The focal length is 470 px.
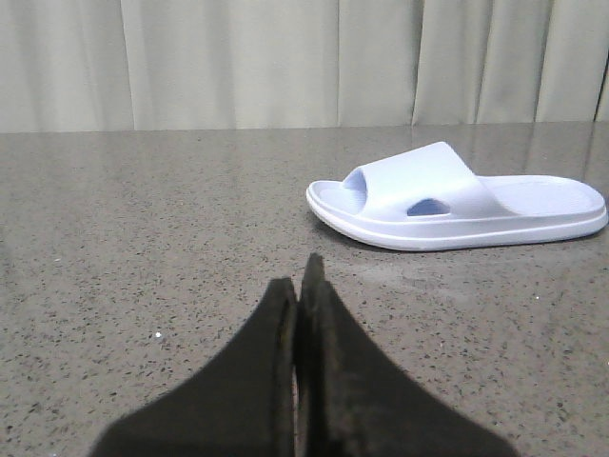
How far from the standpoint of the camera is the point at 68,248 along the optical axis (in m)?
0.362

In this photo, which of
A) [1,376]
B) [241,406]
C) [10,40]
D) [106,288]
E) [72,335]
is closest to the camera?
[241,406]

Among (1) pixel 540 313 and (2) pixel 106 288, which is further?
(2) pixel 106 288

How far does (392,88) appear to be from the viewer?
0.720m

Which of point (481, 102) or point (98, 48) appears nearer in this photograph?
point (98, 48)

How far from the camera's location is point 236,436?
5.6 centimetres

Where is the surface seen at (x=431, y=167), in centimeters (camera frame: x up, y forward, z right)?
(3.1, 36.1, 9.7)

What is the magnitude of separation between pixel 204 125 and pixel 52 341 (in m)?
0.522

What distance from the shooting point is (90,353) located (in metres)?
0.246

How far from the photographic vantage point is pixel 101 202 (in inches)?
17.82

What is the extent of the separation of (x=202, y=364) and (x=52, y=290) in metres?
0.133

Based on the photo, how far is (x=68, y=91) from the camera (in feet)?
2.298

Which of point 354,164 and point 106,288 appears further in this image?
point 354,164

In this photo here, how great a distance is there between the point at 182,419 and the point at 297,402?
5.2 cm

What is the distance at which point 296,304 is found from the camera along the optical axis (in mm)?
117

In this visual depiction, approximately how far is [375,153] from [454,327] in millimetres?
365

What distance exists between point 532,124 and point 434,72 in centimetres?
18.2

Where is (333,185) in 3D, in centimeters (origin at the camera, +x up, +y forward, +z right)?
(2.0, 41.5, 2.5)

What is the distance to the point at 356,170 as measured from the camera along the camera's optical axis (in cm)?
41.1

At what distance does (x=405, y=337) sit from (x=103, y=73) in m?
0.626

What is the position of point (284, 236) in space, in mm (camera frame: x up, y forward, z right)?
(-23, 374, -17)

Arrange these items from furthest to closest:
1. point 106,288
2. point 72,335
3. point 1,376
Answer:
point 106,288
point 72,335
point 1,376

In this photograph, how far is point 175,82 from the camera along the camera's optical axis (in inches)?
27.91
